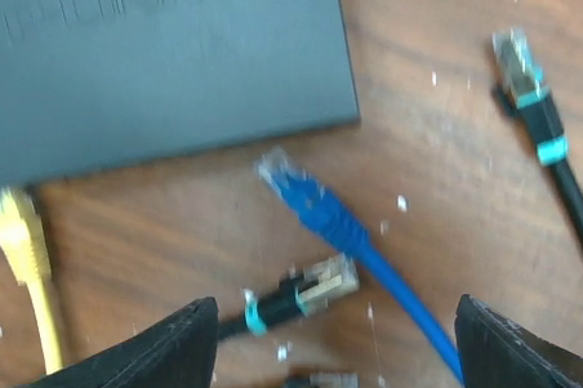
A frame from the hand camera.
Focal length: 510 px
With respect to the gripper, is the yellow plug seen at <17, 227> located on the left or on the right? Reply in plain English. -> With the gripper as reference, the yellow plug seen at <17, 227> sits to the left.
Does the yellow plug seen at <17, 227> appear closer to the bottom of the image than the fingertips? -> No.
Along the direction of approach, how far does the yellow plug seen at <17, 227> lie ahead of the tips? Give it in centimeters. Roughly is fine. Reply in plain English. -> To be level with the yellow plug seen at <17, 227>, the gripper must still advance 4 centimeters.
